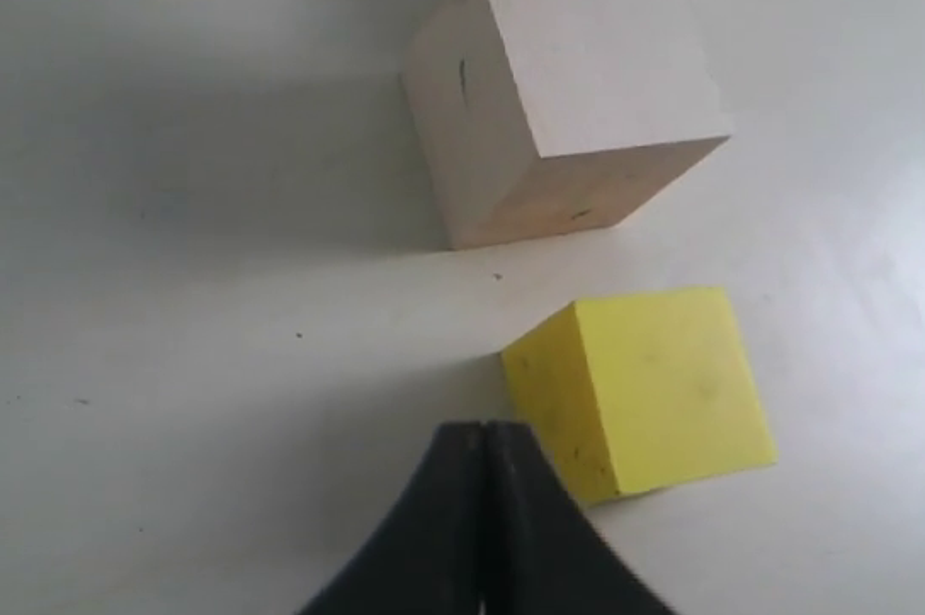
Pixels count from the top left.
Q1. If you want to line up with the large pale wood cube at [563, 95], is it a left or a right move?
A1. Right.

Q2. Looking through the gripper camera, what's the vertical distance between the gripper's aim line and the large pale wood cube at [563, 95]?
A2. Up: 2.9 cm.

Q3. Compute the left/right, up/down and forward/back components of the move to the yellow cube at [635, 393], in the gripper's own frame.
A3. Right: 4.5 cm, then down: 5.6 cm, then forward: 12.6 cm.

